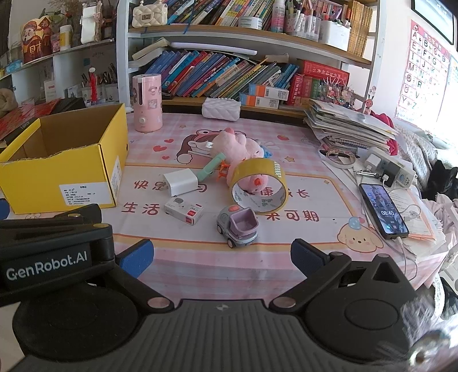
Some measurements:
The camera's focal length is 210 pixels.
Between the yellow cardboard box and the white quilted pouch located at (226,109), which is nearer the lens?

The yellow cardboard box

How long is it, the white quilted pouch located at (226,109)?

About 4.8 inches

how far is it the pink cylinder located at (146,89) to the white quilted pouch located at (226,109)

About 10.3 inches

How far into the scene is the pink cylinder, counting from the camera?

About 19.7 inches

